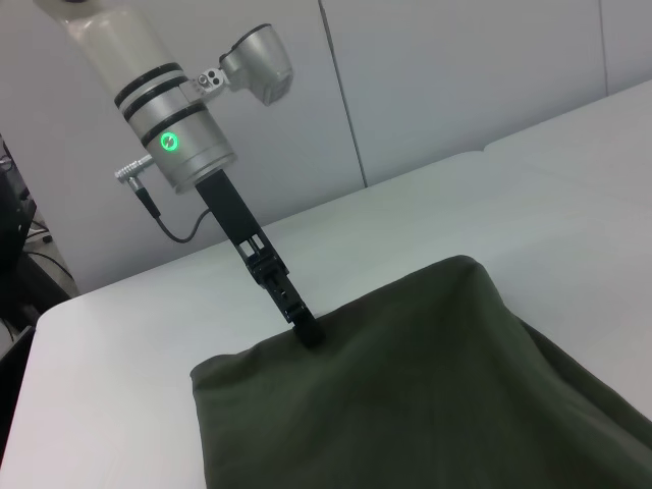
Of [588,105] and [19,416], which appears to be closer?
[19,416]

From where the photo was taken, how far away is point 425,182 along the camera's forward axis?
0.802 metres

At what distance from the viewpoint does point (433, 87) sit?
0.847 metres

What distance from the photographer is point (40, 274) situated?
5.862 feet

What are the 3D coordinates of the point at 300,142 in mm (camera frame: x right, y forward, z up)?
(-43, 820, 140)

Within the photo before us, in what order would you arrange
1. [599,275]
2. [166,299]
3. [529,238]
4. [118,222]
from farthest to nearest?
[118,222], [166,299], [529,238], [599,275]

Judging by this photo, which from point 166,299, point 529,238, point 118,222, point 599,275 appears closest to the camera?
point 599,275

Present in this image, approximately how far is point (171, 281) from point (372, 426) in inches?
15.77

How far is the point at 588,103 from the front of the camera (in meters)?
0.921

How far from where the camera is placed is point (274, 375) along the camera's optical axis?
493mm

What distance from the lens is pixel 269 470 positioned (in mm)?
394

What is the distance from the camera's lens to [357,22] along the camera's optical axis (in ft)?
2.597

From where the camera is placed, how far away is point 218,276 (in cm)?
71.4

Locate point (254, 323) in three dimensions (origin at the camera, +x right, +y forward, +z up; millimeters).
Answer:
(-75, 592, -73)

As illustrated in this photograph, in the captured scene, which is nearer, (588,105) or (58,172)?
(58,172)

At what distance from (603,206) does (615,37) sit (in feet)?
1.361

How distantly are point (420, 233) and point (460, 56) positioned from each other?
310 mm

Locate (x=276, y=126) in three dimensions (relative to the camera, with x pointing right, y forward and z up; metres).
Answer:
(-0.072, 0.806, 0.157)

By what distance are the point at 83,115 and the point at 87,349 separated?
288mm

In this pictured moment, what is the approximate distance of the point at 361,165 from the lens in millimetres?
854

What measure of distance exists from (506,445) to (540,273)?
20.6 centimetres

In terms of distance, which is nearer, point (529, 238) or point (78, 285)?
point (529, 238)

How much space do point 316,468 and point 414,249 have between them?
305 millimetres
